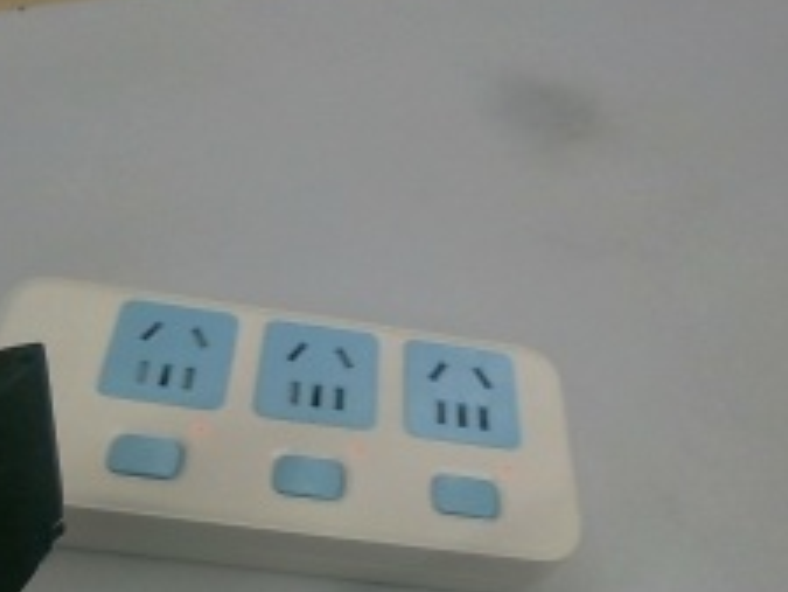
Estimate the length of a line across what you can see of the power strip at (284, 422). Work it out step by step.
True span: about 7.1 cm
Opposite edges: (268, 565), (297, 318)
Apparent span = sqrt((297 - 268)^2 + (565 - 318)^2) = 249 px
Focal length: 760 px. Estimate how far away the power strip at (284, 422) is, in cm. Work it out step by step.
Distance = focal length * true span / apparent span = 760 * 7.1 / 249 = 21.7 cm
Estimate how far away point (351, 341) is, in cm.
23.0
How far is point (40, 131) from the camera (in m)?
0.310
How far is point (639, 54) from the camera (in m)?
0.433
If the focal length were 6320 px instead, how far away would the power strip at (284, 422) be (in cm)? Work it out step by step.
Distance = focal length * true span / apparent span = 6320 * 7.1 / 249 = 180.2 cm
